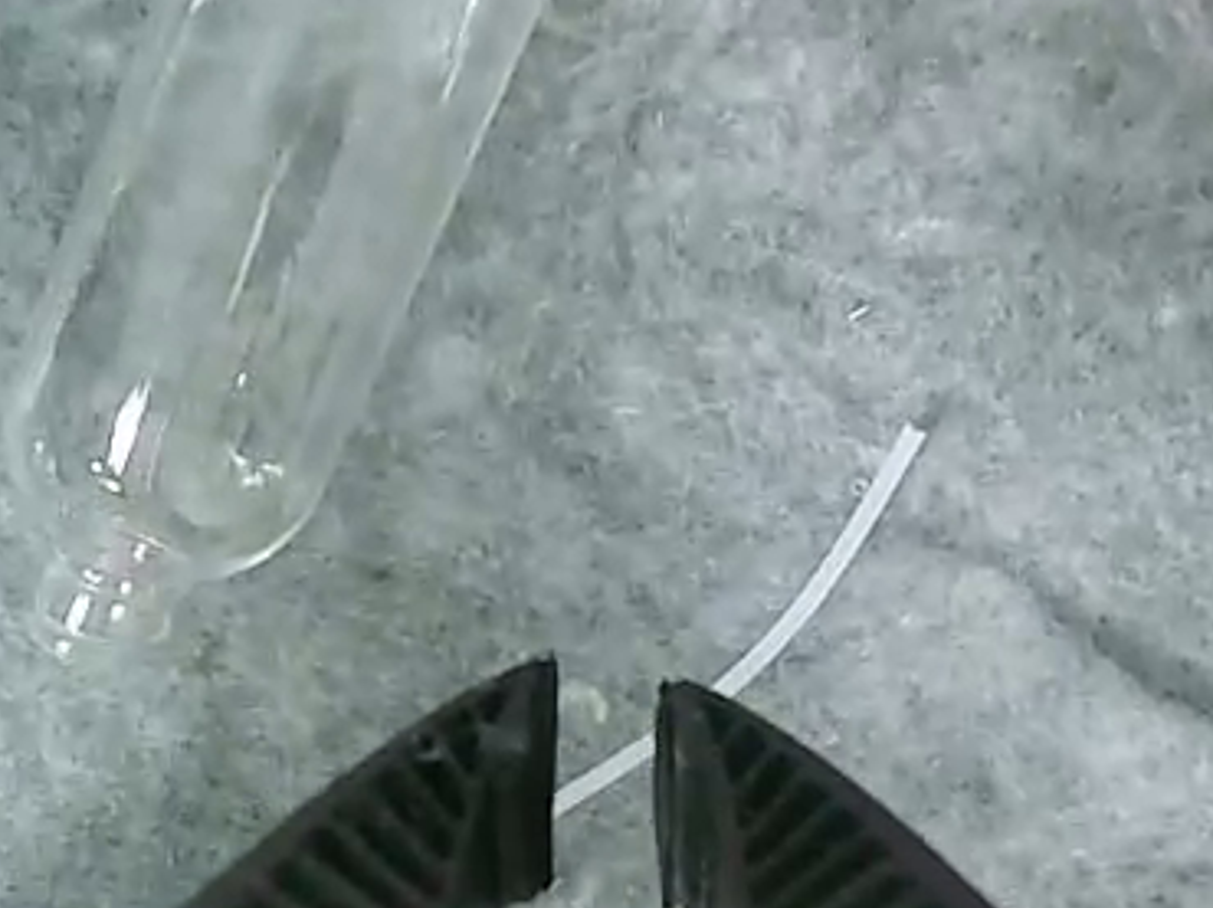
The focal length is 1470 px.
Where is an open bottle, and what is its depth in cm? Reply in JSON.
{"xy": [267, 221], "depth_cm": 21.4}
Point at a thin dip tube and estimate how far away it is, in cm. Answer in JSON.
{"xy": [801, 617], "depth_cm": 21.4}
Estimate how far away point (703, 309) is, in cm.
20.9
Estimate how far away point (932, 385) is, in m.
0.207
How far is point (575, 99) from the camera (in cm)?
20.5
